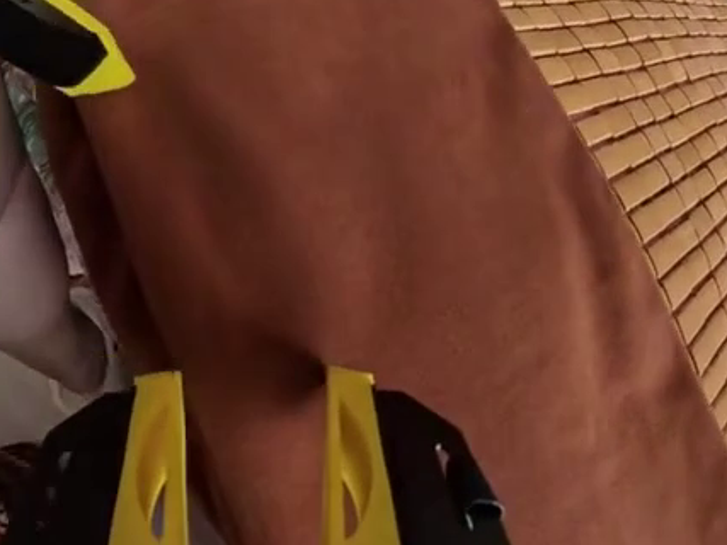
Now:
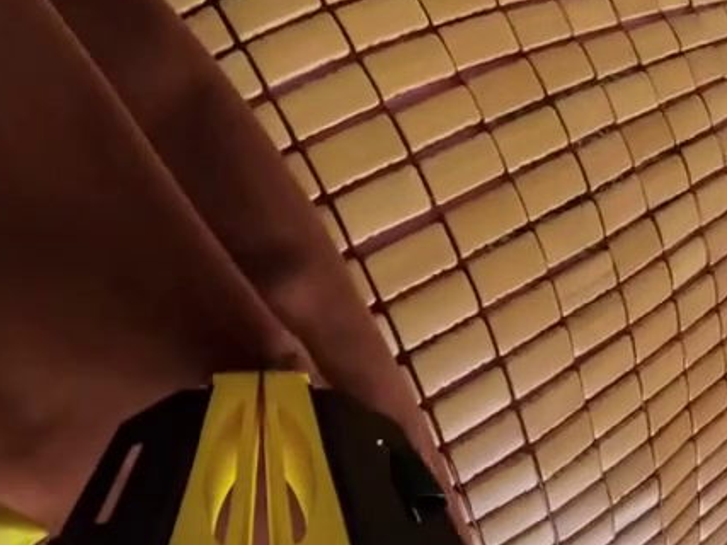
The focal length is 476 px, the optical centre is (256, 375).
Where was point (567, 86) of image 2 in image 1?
[644, 123]
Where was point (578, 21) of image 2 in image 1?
[638, 87]
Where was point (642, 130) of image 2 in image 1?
[684, 152]
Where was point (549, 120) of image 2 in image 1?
[641, 140]
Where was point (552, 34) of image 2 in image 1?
[629, 94]
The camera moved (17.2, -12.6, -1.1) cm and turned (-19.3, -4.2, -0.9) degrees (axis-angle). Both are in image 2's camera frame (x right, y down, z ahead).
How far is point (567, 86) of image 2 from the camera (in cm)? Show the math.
Same point in image 1: (644, 123)
Lens distortion: too large to triangulate
Depth by eye ~ 17.7 cm
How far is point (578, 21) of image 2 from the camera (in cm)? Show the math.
Same point in image 1: (638, 87)
Lens distortion: too large to triangulate
Depth by eye ~ 17.0 cm
